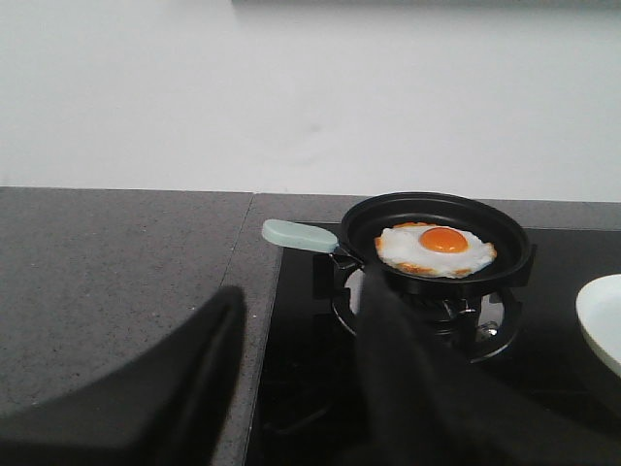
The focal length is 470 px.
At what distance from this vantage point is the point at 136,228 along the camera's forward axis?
626mm

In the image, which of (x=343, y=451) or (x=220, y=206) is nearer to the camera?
(x=343, y=451)

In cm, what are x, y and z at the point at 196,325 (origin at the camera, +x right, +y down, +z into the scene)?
(-2.3, 2.3, 9.5)

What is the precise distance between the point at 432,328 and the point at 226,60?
17.29 inches

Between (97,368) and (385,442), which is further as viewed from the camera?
(97,368)

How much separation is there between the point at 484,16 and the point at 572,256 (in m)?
0.317

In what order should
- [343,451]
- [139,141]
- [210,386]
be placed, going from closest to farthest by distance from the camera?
1. [210,386]
2. [343,451]
3. [139,141]

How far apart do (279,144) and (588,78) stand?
42.6 centimetres

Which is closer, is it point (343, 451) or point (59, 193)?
point (343, 451)

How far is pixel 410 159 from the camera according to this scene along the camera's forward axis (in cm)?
70.1

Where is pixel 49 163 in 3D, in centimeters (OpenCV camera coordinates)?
(-39.4, -7.2, 72.3)

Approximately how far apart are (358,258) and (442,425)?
0.339 metres

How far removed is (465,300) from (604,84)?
0.437 metres

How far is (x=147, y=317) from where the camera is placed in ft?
1.514

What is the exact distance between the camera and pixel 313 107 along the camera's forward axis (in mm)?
671

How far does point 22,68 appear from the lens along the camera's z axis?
2.163 ft

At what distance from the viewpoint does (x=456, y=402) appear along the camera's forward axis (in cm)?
7.4

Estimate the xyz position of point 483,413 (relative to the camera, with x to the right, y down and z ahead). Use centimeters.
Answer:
(2.5, 2.9, 7.0)

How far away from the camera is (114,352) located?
0.418 metres

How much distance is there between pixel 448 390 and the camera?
0.077 metres

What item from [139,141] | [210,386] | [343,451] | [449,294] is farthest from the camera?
[139,141]

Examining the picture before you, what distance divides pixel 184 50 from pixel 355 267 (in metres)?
0.381

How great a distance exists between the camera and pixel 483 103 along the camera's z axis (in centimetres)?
65.9
